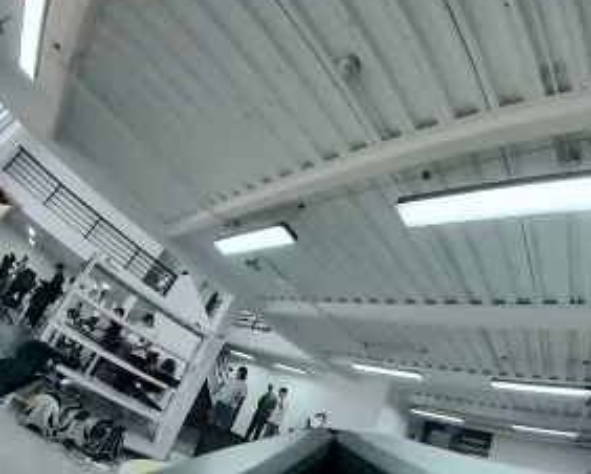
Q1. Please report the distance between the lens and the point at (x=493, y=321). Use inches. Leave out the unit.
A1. 97.9

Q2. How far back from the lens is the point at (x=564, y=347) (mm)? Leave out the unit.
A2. 2613

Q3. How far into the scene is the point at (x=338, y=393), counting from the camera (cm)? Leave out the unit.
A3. 609.6

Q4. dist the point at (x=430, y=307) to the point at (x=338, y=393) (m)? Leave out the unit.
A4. 4.011

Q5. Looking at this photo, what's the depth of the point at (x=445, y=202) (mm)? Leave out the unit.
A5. 1560

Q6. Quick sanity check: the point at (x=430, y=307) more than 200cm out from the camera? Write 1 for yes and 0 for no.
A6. 1

